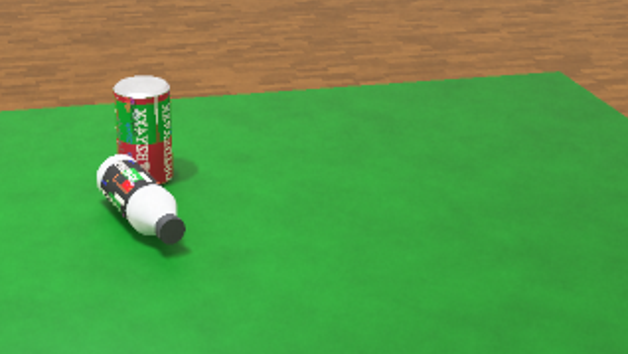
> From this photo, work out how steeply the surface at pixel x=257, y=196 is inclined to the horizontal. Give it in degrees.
0 degrees
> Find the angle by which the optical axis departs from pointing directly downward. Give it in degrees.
65 degrees
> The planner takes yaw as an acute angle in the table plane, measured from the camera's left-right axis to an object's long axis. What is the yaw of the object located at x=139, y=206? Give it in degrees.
58 degrees
